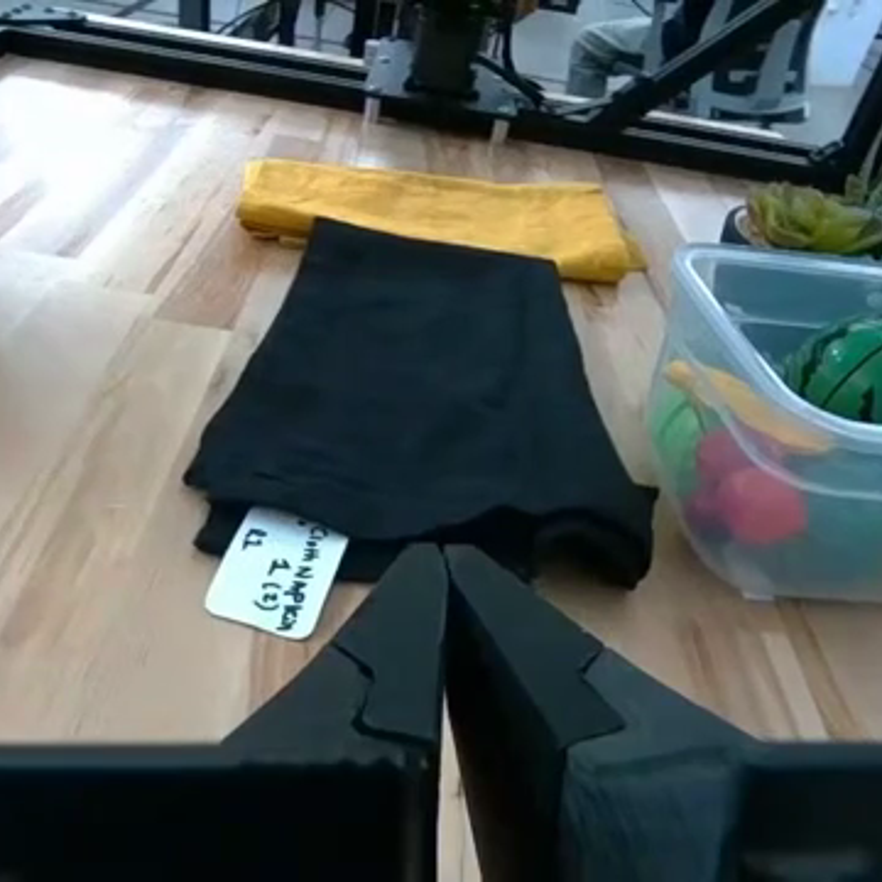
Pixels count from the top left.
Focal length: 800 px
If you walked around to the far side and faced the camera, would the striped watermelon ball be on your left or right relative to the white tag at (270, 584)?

left

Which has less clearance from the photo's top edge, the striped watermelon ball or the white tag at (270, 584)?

the striped watermelon ball

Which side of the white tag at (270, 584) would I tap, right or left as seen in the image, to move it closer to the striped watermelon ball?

left

